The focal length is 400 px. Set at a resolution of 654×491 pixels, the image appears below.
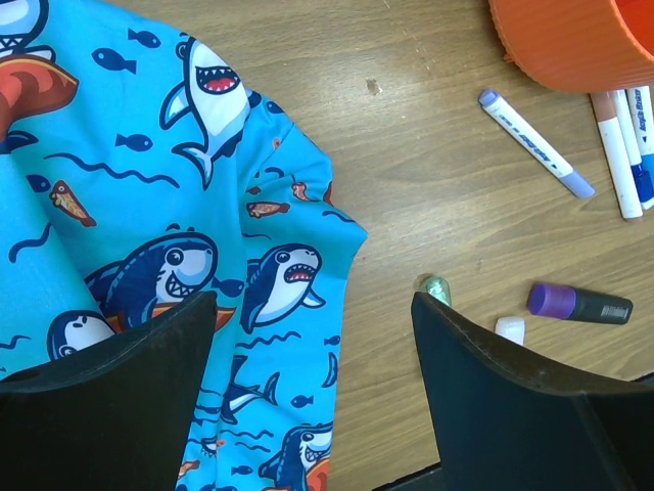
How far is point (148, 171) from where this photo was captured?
0.657ft

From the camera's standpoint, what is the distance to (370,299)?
0.287 meters

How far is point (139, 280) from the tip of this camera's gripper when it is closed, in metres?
0.105

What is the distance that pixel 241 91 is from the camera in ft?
0.646

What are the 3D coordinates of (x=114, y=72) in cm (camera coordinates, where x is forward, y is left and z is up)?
(18.7, 10.2, 8.4)

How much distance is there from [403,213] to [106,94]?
7.38 inches

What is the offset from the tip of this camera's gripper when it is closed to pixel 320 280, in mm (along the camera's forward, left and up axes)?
(117, 0, -1)

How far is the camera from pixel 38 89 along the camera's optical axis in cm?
15.8

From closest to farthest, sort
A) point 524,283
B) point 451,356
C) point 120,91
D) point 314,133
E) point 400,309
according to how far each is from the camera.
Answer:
1. point 451,356
2. point 120,91
3. point 314,133
4. point 400,309
5. point 524,283

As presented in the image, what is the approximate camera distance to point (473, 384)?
0.291 feet

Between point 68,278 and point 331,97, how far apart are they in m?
0.174

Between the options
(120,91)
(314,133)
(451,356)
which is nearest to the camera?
(451,356)

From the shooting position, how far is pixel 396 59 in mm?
254

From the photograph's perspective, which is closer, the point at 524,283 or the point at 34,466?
the point at 34,466

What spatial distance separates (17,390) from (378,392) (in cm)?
27.3

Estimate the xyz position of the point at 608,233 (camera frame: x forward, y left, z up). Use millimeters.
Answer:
(334, -235, 14)

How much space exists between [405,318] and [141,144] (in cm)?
20.8

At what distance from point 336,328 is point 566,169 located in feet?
0.679

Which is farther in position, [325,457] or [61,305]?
[325,457]

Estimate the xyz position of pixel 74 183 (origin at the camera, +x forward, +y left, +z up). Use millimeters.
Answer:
(180, 116, 30)

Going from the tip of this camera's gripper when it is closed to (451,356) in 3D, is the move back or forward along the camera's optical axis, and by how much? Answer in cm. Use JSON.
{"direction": "back", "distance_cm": 4.5}

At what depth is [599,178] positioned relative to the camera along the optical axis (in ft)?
1.046

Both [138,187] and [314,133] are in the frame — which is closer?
[138,187]

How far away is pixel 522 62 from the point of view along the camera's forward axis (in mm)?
252

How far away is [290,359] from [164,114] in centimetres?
16.3

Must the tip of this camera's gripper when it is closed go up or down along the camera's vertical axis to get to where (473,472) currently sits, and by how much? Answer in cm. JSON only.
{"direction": "down", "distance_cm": 3.1}

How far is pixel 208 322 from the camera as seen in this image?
0.144m
